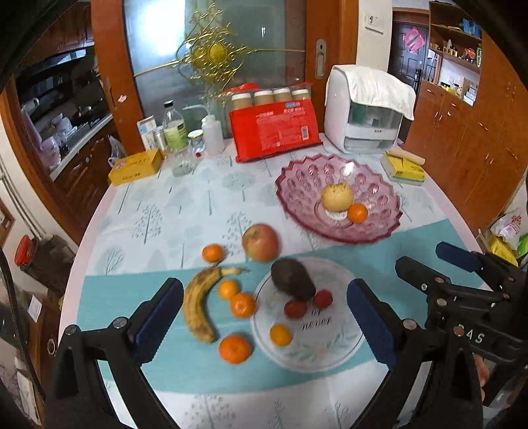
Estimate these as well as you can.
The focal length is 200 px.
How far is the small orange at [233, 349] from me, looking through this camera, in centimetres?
Roughly 23.7 centimetres.

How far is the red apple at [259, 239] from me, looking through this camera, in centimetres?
Roughly 33.8 centimetres.

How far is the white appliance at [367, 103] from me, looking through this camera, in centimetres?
Roughly 44.2 centimetres.

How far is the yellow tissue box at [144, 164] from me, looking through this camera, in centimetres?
Roughly 54.1 centimetres.

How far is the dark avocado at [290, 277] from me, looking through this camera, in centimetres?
Roughly 30.0 centimetres.

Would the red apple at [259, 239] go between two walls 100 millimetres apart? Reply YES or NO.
YES.

